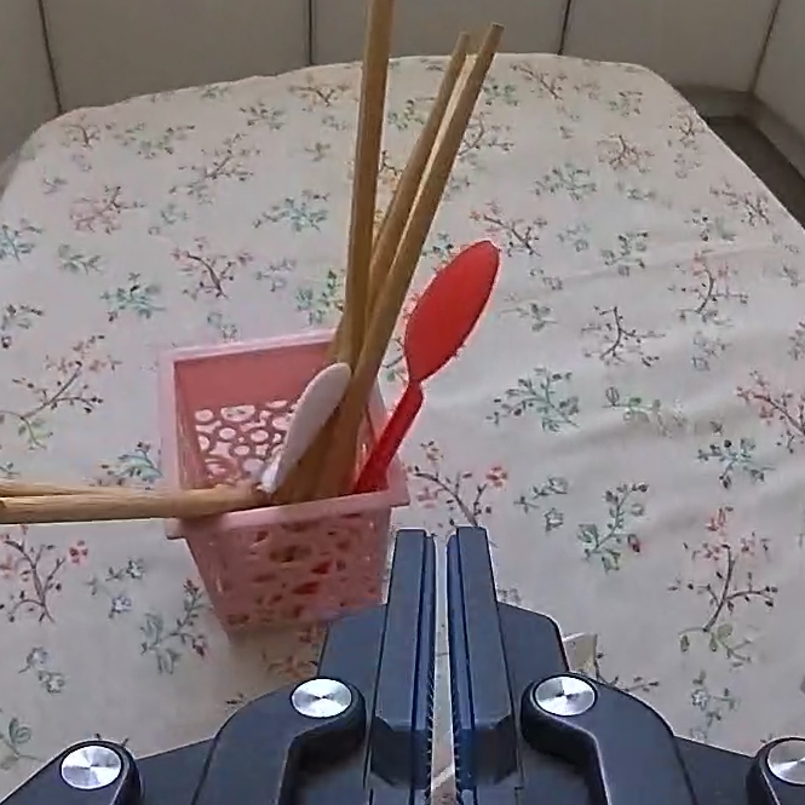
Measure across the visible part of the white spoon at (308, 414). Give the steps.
Actual size ≈ 4.7 cm
Edges: (259, 484), (345, 363)
Apparent size = √((345 - 259)² + (484 - 363)²) = 148 px
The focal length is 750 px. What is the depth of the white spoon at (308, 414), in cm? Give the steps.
Depth = focal length · actual size / apparent size = 750 · 4.7 / 148 = 23.8 cm
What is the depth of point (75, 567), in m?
0.298
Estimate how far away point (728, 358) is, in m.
0.427
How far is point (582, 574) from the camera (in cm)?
32.6
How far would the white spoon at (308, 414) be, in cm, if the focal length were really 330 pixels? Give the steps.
Depth = focal length · actual size / apparent size = 330 · 4.7 / 148 = 10.5 cm
